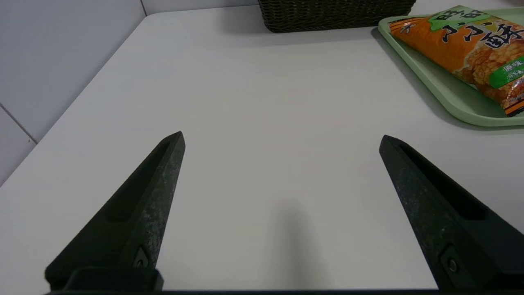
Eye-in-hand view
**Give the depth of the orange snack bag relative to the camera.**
About 0.263m.

